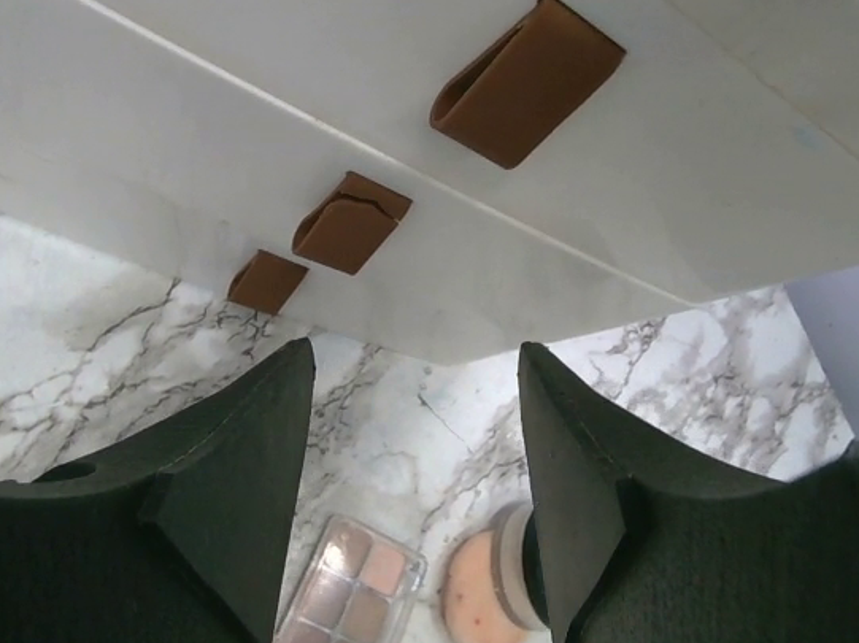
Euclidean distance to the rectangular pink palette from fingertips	177 millimeters
